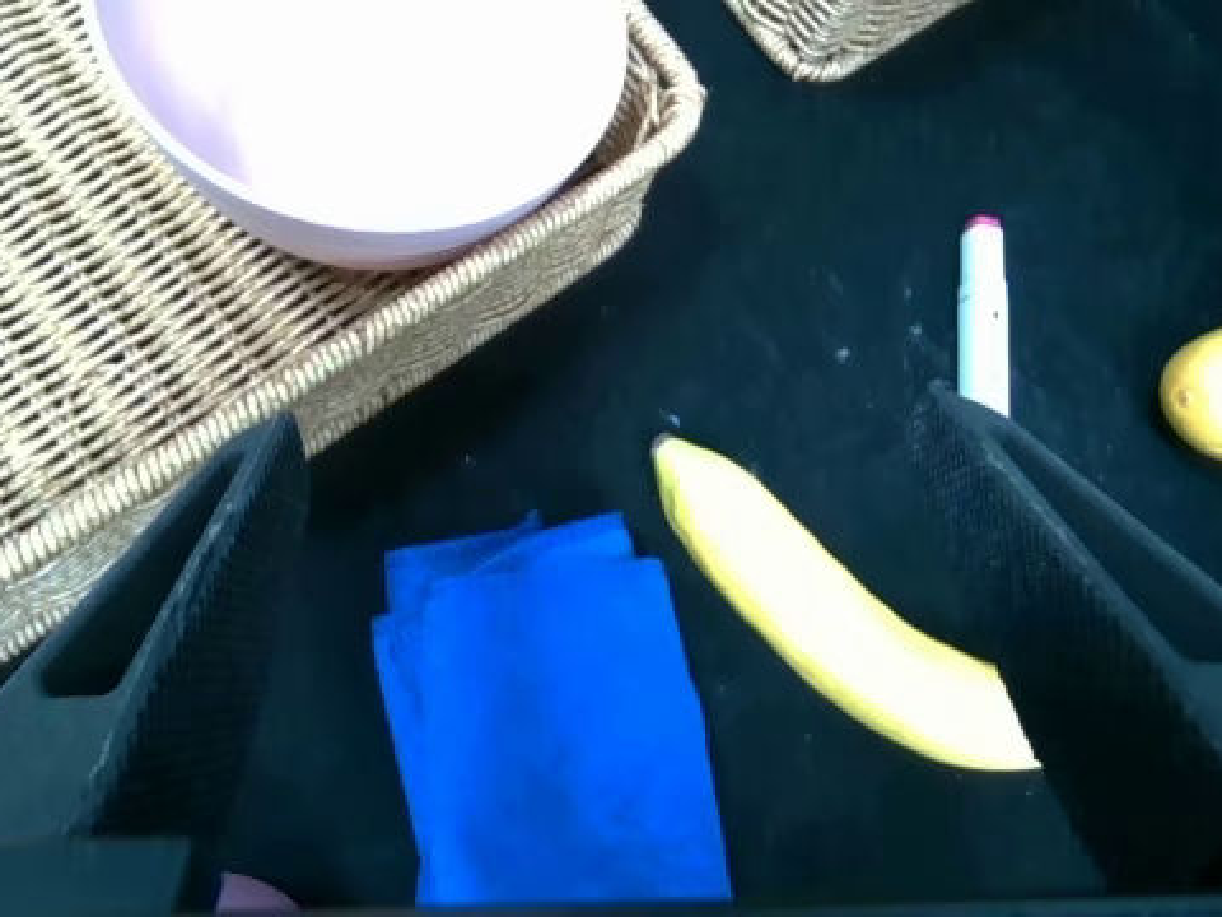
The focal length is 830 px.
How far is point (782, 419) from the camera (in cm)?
30.9
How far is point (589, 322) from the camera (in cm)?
30.5
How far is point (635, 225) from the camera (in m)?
0.313
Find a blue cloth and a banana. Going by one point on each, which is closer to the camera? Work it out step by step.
Blue cloth: pixel (538, 686), depth: about 23.2 cm
Banana: pixel (922, 691), depth: about 26.3 cm
Depths: 23.2 < 26.3
Closer to the camera: blue cloth
